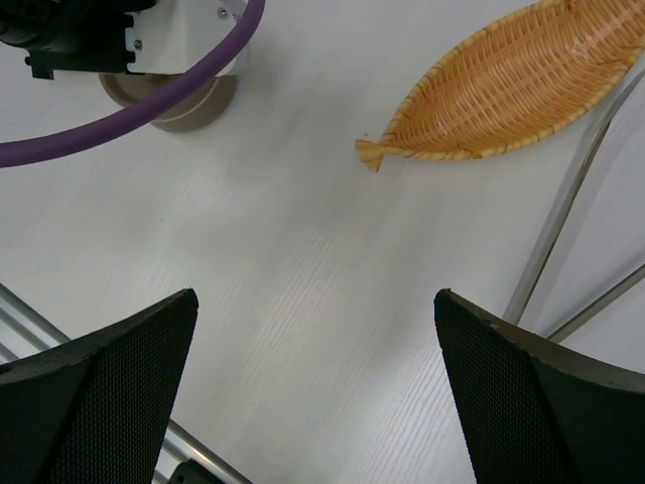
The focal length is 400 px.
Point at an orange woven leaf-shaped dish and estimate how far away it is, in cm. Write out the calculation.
Pixel: (518, 81)
Endpoints: (477, 32), (535, 141)
Size in the image = √((535 − 477)² + (141 − 32)²) = 123 px
True size ≈ 10.5 cm
Depth = focal length × true size / size in the image = 400 × 10.5 / 123 = 34.1 cm
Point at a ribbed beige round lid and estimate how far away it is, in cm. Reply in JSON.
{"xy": [203, 106], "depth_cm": 37.2}
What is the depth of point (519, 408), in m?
0.088
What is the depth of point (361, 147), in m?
0.312
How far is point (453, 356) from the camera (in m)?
0.132
